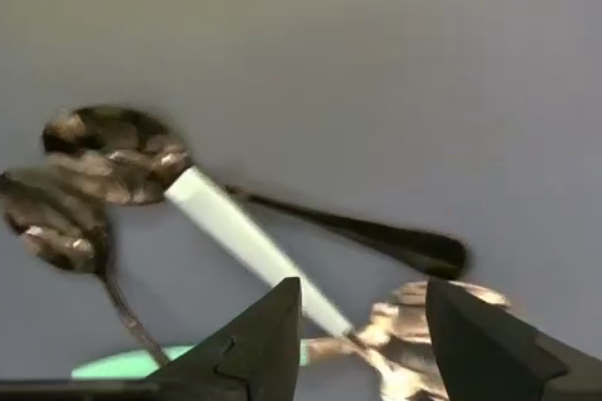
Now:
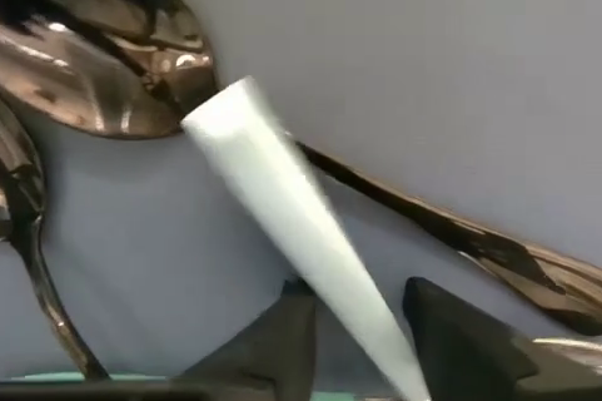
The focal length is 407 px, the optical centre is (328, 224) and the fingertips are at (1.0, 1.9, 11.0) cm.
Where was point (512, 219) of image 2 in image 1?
[391, 213]
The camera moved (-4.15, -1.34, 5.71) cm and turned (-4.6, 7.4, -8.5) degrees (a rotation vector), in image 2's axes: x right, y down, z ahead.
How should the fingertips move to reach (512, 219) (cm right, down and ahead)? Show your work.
In image 1: (391, 213)
Lens distortion: small
Corrected for the turn = (391, 213) rotated by (4.6, -7.4, 8.5) degrees = (342, 186)
Shift in x = 342 − 512 = -170 px
Pixels from centre = 342 − 328 = 14 px
Depth = (focal length × move right − pixels from centre × move ahead) ÷ shift = (407 × (-4.15) − 14 × 5.71) ÷ (-170) = (-1689.05 − 79.94) ÷ (-170) = -1768.99 ÷ (-170) = 10.4 cm
Right of the camera = (x − centre x) × depth ÷ focal length = (512 − 328) × 10.4 ÷ 407 = 4.7 cm
Down from the camera = (y − centre y) × depth ÷ focal length = (219 − 224) × 10.4 ÷ 407 = -0.1 cm
From the fingertips = (right, down, depth) − fingertips = (4.7, -0.1, 10.4) − (1.0, 1.9, 11.0) = (3.7, -2.0, -0.6) cm
If I closed now, would that point be between the fingertips? no
